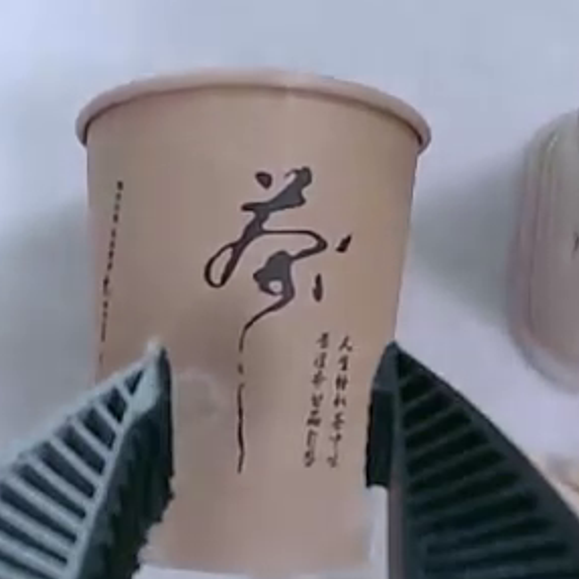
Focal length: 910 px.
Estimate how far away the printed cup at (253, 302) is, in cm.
15.0
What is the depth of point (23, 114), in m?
0.244
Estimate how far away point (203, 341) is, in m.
0.155
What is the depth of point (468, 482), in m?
0.102
